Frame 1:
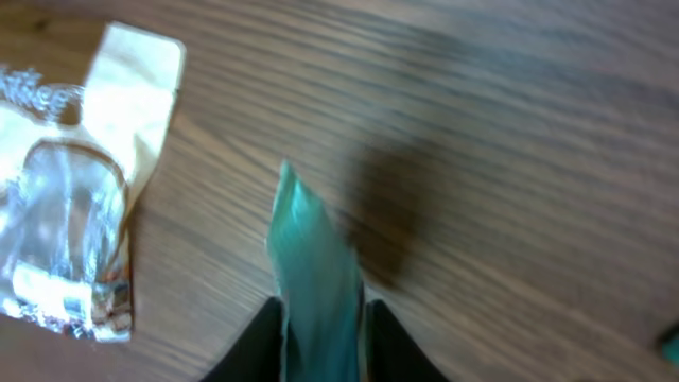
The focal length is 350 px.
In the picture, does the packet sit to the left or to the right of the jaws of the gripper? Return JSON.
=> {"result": "left"}
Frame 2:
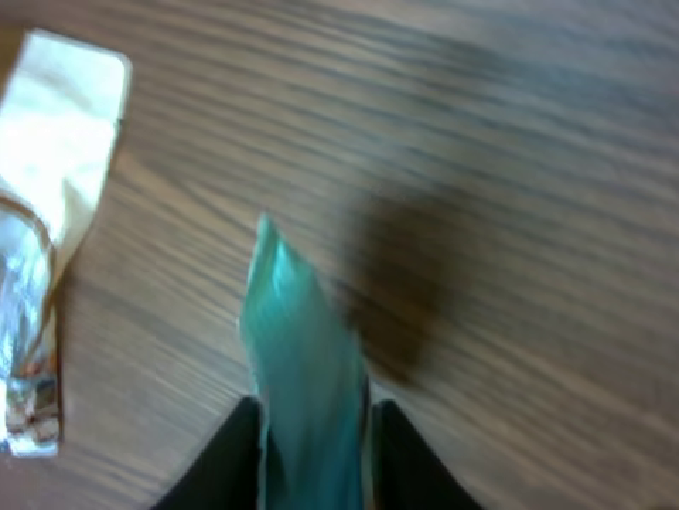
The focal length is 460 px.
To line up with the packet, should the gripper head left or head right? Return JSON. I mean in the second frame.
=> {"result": "left"}
